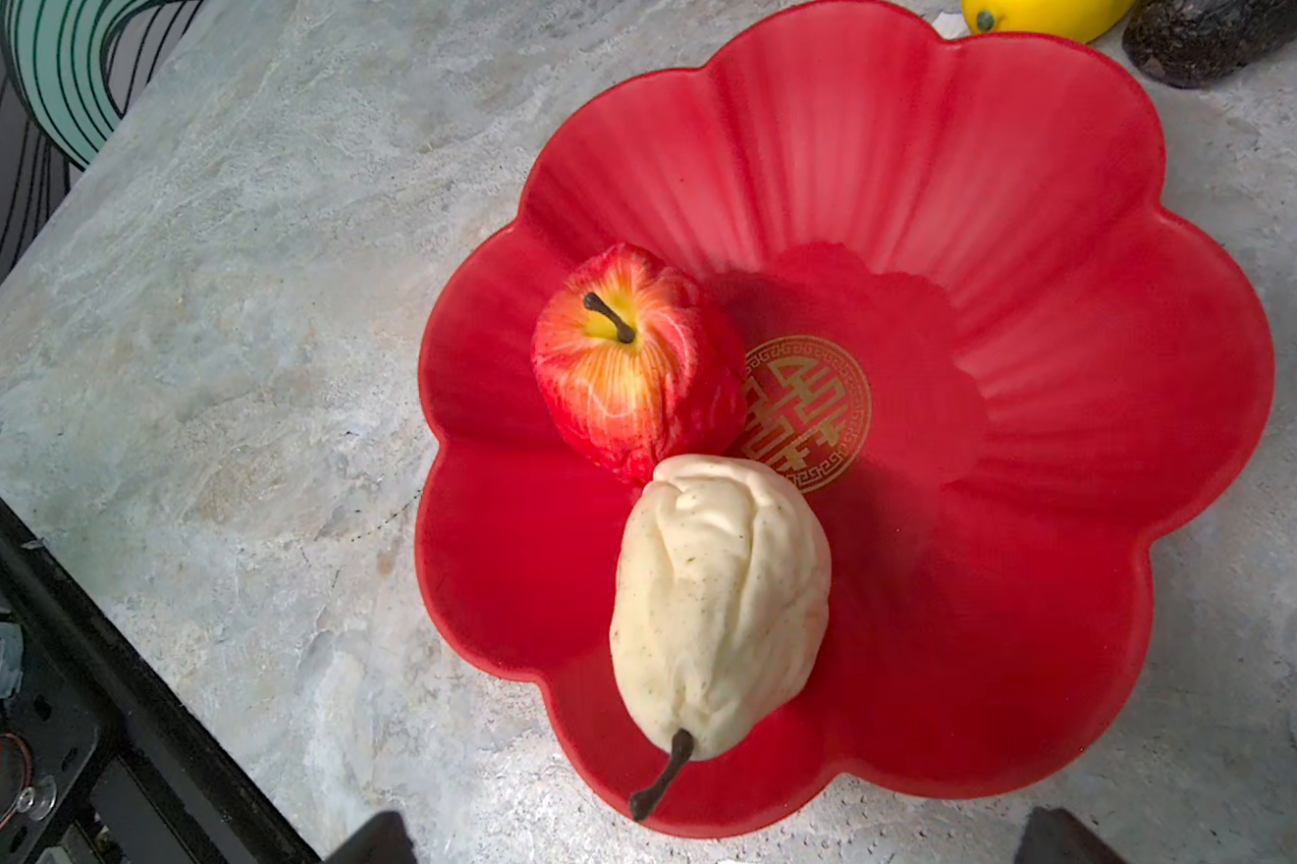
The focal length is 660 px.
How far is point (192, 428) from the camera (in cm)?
35.1
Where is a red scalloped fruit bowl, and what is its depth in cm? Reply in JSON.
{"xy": [1011, 361], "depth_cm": 21.9}
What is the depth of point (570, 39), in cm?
35.4
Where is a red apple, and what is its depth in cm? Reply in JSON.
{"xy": [638, 357], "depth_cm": 19.0}
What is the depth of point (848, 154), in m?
0.248
